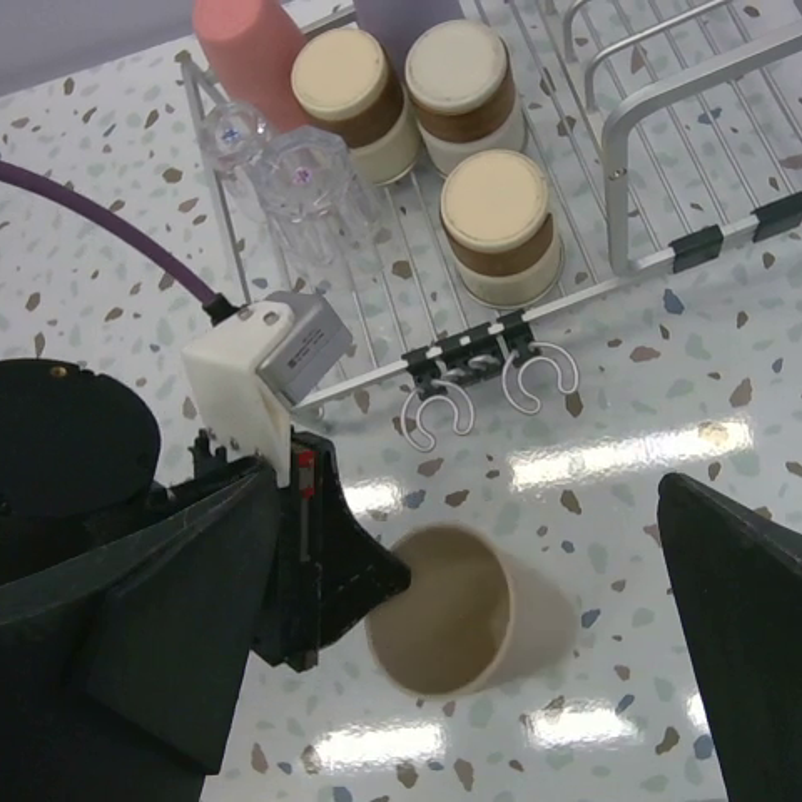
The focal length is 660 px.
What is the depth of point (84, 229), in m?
0.607
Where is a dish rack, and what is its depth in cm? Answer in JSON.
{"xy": [617, 76], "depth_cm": 52.7}
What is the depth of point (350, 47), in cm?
42.6
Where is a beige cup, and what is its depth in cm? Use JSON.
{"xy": [480, 622], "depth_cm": 41.8}
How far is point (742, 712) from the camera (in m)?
0.101
